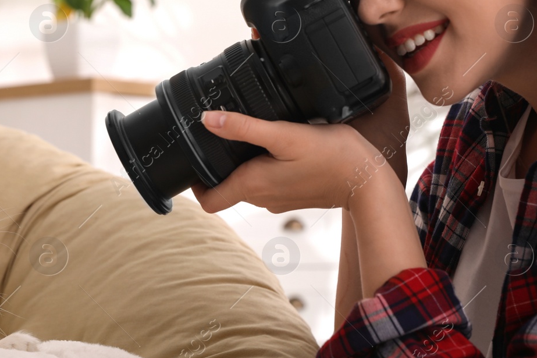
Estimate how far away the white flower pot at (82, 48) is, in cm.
198.3
